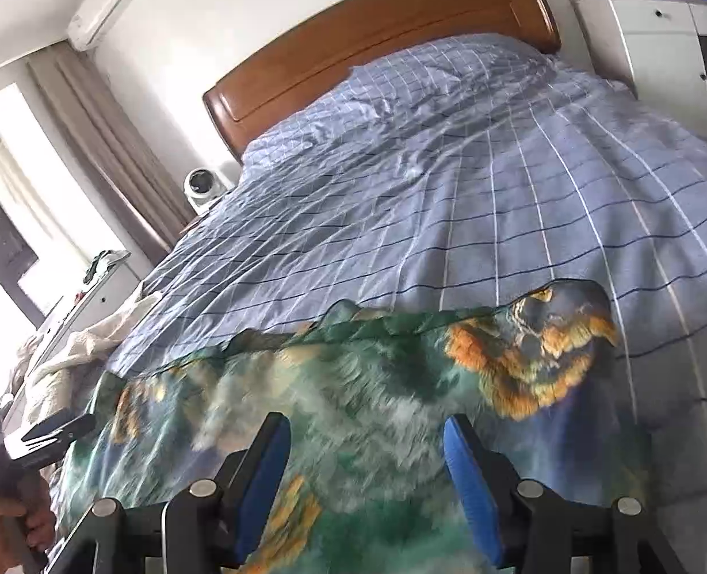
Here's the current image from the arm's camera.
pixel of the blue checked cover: (487, 187)
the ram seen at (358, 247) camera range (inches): can't see any ram
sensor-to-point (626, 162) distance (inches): 12.1
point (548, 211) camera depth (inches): 12.7
